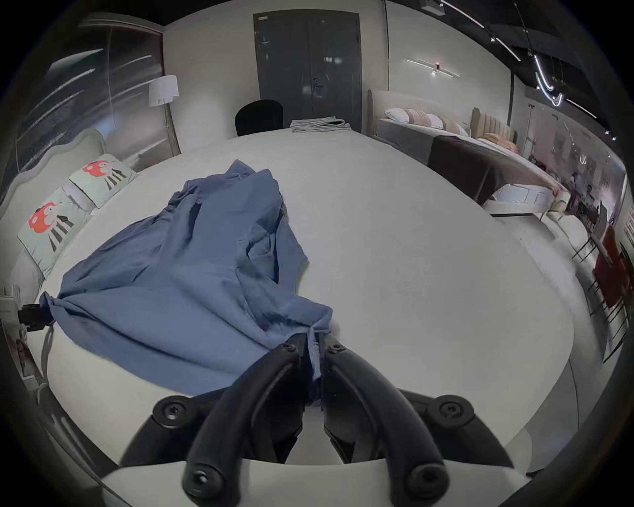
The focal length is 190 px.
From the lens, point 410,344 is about 0.13 metres away.
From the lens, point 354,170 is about 0.37 metres away.
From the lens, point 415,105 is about 1.94 metres away.
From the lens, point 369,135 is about 2.40 metres away.
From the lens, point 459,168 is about 1.02 metres away.
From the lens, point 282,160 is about 0.45 metres away.
